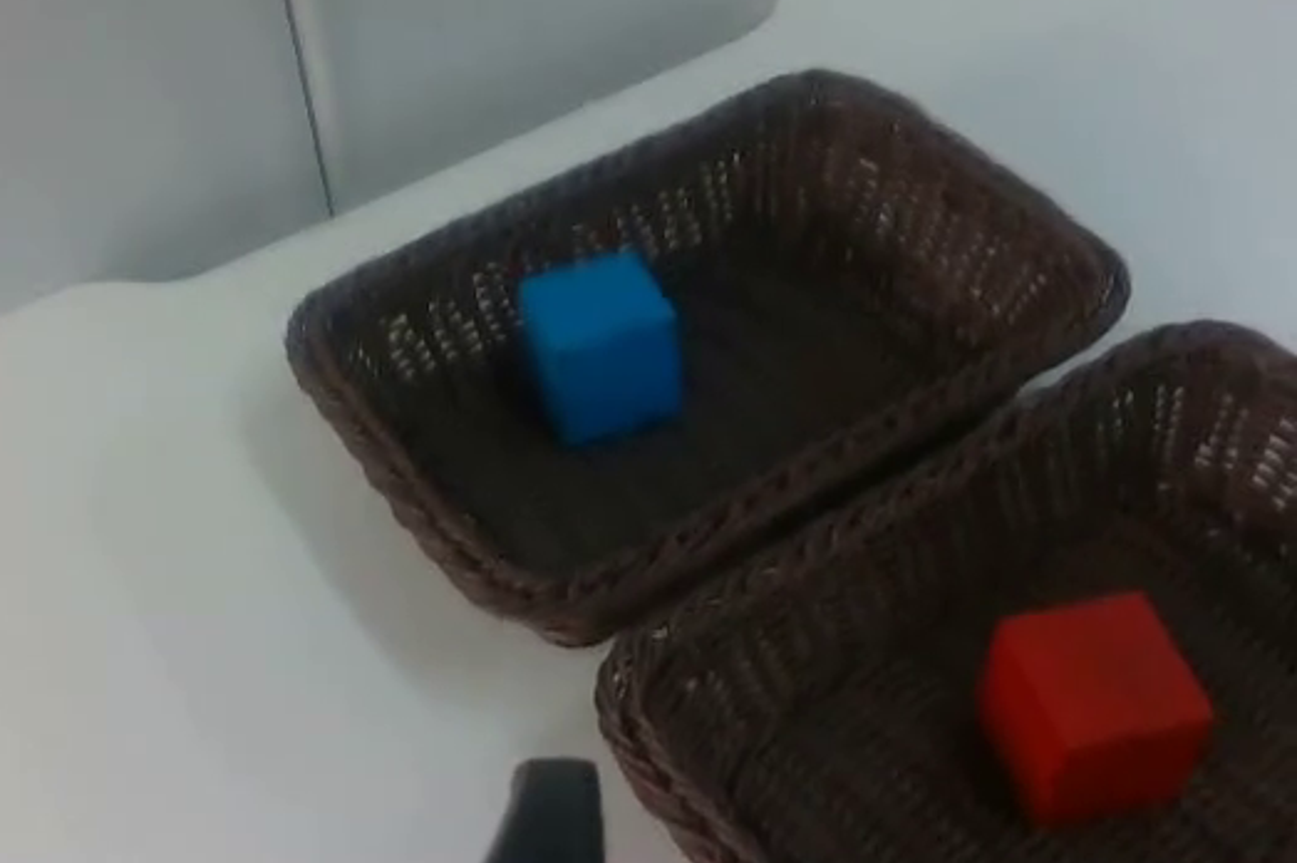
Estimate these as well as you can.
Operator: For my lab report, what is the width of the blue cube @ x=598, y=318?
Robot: roughly 5.7 cm
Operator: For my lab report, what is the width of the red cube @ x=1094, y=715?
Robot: roughly 6.6 cm
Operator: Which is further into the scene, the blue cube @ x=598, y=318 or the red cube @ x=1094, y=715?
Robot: the blue cube
